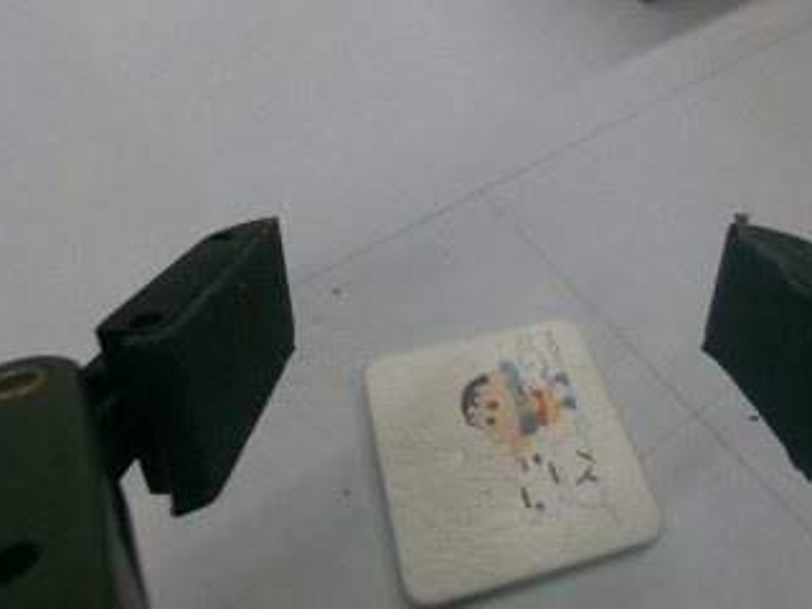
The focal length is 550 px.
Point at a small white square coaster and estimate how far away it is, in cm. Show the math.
Position in the image: (511, 458)
Opposite edges: (484, 335), (537, 575)
Size in the image = √((537 - 484)² + (575 - 335)²) = 246 px
Physical size ≈ 5.9 cm
Depth = focal length × physical size / size in the image = 550 × 5.9 / 246 = 13.2 cm
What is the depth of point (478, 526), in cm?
12.1
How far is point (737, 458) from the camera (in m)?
0.136
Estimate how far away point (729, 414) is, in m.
0.142
